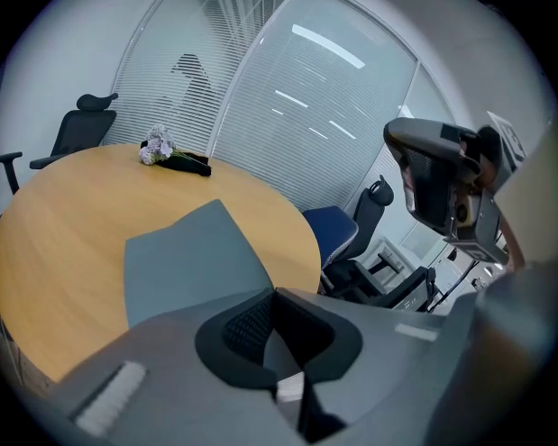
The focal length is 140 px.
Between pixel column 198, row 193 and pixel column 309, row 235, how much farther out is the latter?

0.111 m

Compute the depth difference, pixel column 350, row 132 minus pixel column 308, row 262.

0.452 m

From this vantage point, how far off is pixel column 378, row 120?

0.720 m

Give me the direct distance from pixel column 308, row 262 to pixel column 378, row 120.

1.142 m

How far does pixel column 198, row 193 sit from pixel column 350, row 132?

0.994 m

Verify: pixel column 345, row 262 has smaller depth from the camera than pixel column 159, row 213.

No

